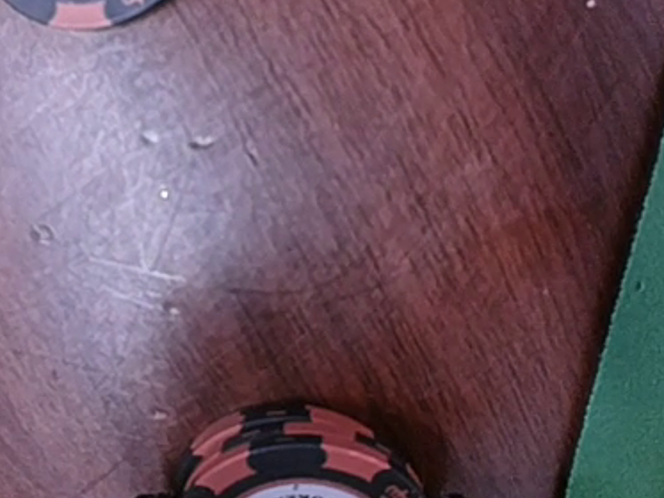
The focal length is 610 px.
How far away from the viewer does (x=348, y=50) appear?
8.0 centimetres

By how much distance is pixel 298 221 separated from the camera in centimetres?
8.6

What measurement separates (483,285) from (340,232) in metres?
0.023

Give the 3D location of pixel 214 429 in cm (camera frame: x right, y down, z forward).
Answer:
(-1.8, 2.9, 9.2)

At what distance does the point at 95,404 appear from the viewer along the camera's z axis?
9.4 cm

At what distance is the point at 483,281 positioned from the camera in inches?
3.48

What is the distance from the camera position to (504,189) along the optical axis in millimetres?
85

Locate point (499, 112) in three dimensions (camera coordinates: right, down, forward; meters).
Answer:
(0.024, -0.019, 0.082)

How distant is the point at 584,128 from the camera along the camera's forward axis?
82 millimetres

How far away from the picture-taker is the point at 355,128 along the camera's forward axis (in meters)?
0.082

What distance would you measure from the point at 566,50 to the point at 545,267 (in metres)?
0.032

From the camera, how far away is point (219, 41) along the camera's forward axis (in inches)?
3.11

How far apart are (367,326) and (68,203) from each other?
0.049 m

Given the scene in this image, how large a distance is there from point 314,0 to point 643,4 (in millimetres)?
50

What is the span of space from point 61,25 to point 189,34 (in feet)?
0.062

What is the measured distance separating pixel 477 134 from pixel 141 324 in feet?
0.190

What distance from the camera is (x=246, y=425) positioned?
0.088 metres

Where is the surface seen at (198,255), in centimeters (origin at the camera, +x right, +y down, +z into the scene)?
(-2.0, 0.1, 8.7)
